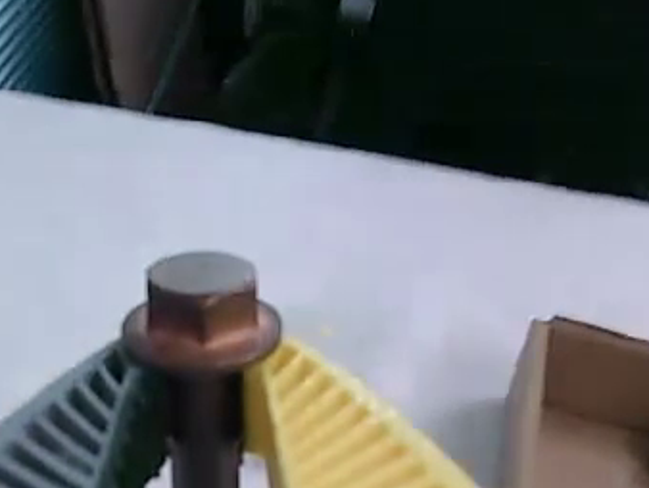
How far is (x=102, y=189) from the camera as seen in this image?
41.3 cm

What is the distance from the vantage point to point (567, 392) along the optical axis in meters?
0.330

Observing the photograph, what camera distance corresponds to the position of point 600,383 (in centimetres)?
32.2

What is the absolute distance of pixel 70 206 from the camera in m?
0.403

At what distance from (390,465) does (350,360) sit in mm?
244

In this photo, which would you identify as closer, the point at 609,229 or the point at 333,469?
the point at 333,469

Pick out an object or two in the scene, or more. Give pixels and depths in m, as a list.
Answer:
- copper bolt (200,308): 0.116 m

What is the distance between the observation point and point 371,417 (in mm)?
108

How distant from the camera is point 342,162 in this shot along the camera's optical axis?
43.7 centimetres

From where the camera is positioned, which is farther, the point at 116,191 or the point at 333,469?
the point at 116,191

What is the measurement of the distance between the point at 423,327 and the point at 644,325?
3.48 inches

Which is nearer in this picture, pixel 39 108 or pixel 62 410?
pixel 62 410

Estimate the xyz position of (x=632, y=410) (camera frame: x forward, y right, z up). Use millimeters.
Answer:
(324, 107, -58)

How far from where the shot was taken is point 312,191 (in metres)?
0.420

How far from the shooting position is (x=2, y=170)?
16.58 inches

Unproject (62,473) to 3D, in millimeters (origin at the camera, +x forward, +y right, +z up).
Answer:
(95, -29, -25)

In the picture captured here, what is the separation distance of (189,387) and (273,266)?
0.859 ft

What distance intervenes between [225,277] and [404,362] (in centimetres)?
23.4
